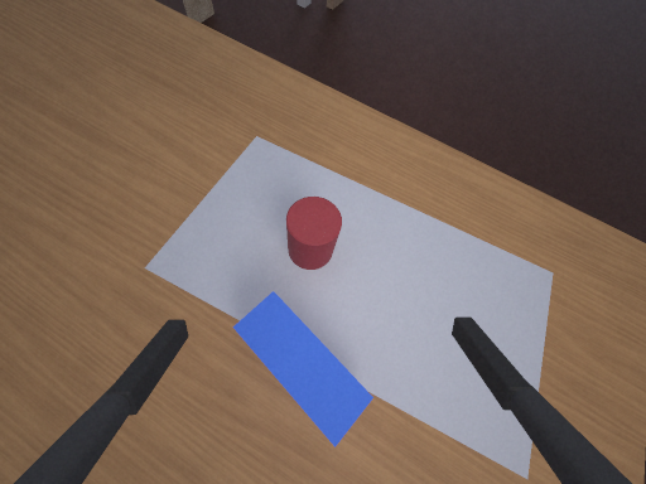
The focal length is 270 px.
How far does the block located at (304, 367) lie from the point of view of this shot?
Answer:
About 8.6 inches
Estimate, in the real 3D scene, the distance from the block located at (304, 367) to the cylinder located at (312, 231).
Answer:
About 4.5 inches
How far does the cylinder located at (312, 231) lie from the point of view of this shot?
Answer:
About 9.7 inches
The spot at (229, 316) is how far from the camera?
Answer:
About 10.9 inches
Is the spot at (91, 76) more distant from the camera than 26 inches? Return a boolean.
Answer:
False
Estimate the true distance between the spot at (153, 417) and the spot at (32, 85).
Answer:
About 18.7 inches
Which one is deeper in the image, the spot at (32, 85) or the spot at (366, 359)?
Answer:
The spot at (32, 85)
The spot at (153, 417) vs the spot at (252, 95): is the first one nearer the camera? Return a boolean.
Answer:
True
